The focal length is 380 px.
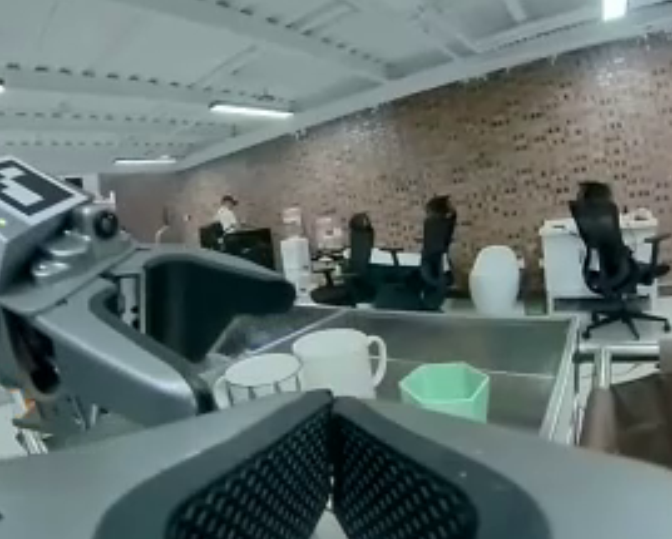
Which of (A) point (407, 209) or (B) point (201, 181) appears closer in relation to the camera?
(A) point (407, 209)

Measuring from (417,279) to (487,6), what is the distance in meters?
2.513

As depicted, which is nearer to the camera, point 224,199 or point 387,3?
point 387,3

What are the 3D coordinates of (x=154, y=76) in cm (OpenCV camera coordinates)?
(-194.6, -200.0, 344.0)

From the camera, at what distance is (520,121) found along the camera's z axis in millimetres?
3437

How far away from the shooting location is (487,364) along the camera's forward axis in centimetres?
47.8

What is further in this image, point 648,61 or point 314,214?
point 314,214

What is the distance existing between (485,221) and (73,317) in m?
4.169

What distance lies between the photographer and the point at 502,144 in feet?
11.789

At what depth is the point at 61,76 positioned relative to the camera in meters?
2.879

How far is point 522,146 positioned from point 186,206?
4498mm

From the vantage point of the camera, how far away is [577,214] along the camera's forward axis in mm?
2518

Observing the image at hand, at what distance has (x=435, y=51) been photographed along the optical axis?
3.698m

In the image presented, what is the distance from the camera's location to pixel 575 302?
10.312 ft

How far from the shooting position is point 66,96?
3.143 metres

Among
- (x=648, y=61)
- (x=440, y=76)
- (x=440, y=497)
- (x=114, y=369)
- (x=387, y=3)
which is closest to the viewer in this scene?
(x=440, y=497)

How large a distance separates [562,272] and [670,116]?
1791mm

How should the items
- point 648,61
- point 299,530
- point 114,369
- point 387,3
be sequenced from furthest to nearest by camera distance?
point 648,61, point 387,3, point 114,369, point 299,530

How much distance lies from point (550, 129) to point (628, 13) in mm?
1343

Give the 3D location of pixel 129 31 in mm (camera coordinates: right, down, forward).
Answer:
(-1703, -1889, 2467)

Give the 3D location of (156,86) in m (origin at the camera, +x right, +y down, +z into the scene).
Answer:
(-2.005, -1.982, 3.636)

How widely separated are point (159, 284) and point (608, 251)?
2.984m

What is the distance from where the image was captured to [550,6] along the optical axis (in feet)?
8.730
